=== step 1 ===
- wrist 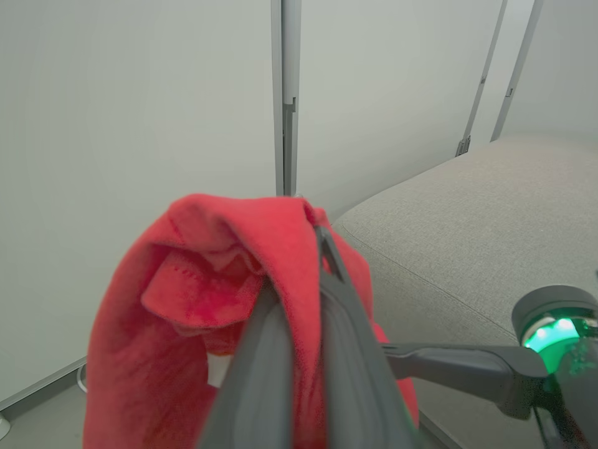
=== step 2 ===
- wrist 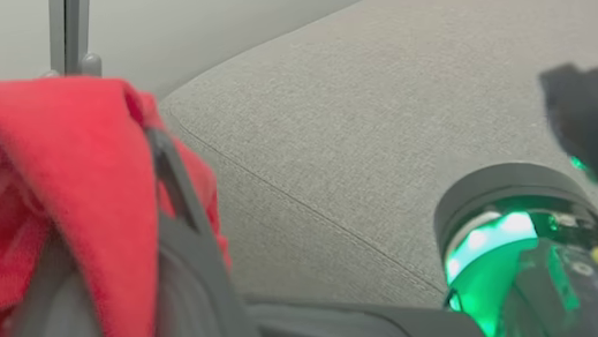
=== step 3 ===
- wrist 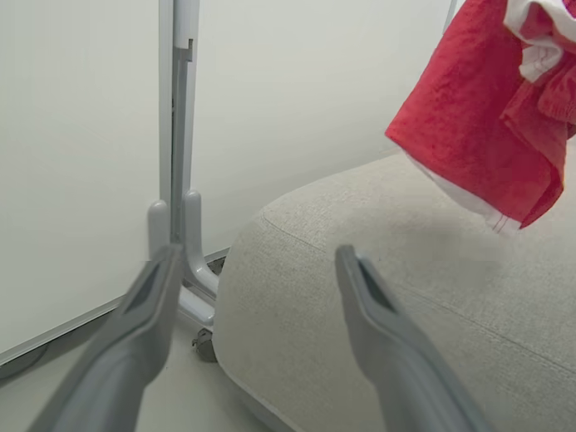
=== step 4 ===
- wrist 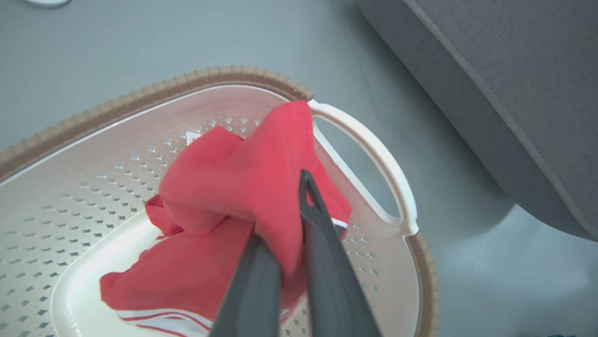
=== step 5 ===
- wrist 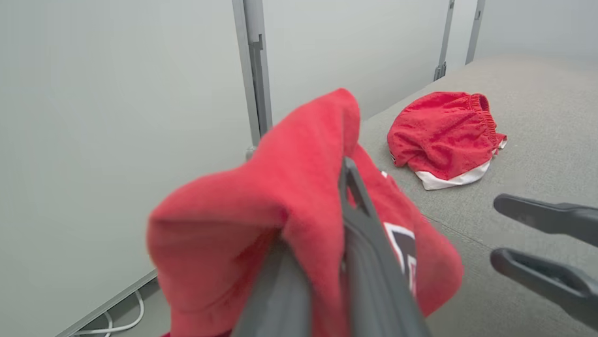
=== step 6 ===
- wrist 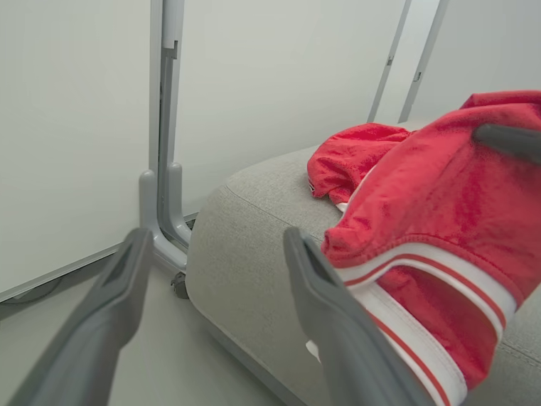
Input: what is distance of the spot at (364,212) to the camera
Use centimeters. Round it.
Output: 18 cm
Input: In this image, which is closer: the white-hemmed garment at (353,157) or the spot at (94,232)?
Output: the white-hemmed garment at (353,157)
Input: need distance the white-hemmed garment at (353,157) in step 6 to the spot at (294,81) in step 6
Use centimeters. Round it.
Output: 63 cm
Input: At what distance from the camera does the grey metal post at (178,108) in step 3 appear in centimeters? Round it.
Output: 66 cm
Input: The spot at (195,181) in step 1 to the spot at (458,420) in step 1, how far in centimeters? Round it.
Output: 60 cm
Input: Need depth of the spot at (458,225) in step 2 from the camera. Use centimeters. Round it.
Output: 17 cm
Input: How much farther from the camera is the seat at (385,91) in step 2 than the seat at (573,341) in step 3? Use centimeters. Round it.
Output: 27 cm
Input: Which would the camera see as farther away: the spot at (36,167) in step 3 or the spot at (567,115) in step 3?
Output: the spot at (36,167) in step 3
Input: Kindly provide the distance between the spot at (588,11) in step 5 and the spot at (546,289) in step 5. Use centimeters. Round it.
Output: 140 cm
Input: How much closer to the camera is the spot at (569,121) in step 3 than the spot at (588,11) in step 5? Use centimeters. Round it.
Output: 66 cm
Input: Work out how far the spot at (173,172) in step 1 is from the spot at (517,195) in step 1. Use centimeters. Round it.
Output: 67 cm
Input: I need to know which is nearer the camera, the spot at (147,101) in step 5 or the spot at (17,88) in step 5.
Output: the spot at (17,88) in step 5
